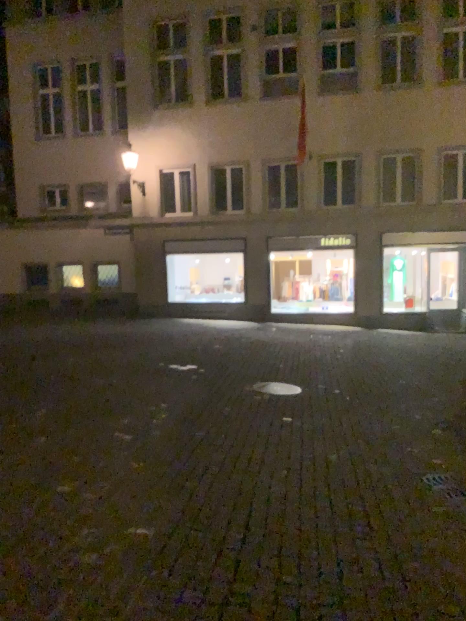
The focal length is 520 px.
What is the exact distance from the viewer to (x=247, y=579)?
9.14ft

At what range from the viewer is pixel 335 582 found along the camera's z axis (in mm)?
2777

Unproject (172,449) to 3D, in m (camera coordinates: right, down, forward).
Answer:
(-0.56, 1.36, 4.88)

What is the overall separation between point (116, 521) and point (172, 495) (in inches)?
22.0

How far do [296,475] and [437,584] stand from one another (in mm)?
1649

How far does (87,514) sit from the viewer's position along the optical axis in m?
3.44

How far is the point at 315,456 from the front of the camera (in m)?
4.83

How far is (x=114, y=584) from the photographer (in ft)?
8.82

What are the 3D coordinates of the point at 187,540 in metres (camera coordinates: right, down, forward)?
(-0.27, 1.44, 3.16)

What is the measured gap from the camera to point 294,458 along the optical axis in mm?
4746

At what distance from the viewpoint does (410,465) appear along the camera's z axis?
182 inches

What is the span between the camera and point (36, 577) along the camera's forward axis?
271cm

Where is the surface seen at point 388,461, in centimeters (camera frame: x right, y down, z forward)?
(142, 143, 474)

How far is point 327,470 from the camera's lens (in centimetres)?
446
